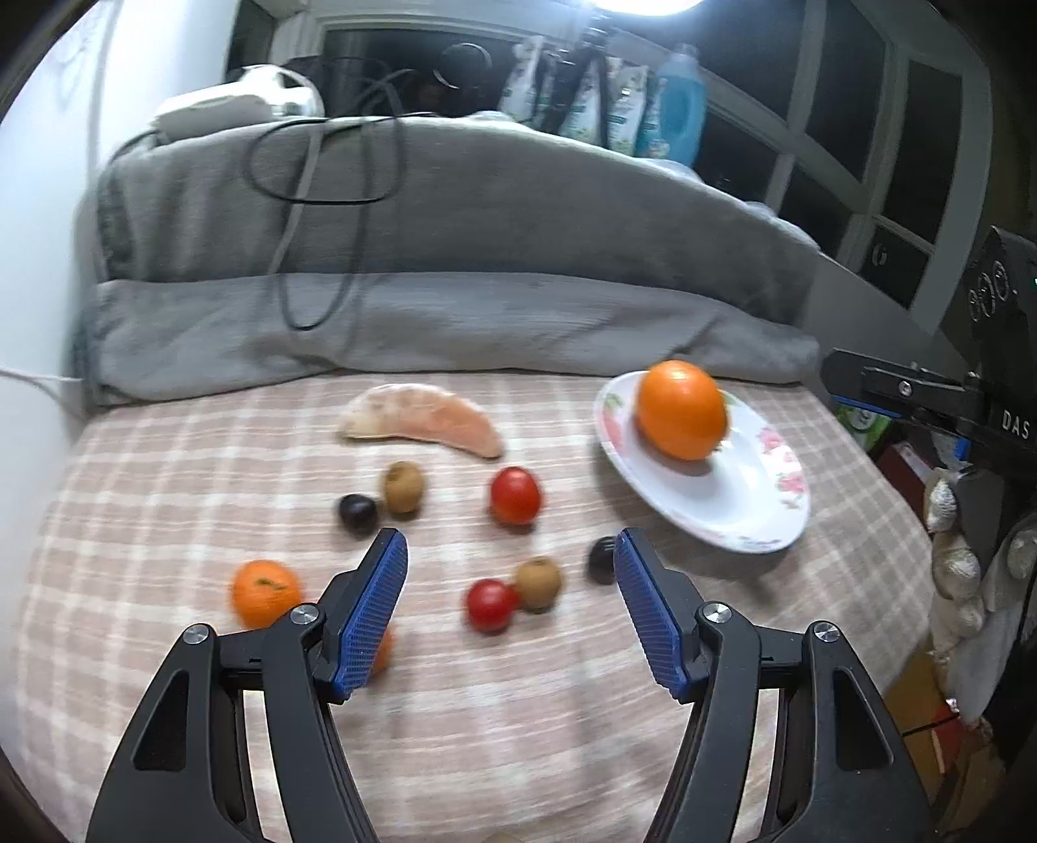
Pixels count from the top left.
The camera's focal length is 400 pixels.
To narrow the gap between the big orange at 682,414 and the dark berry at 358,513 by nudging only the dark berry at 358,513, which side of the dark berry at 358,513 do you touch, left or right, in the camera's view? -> left
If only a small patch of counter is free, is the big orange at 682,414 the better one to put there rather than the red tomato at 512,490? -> no
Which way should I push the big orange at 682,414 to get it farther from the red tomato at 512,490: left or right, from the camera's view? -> right
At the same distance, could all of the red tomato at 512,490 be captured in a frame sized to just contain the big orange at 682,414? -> yes
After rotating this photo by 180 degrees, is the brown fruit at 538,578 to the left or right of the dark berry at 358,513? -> left
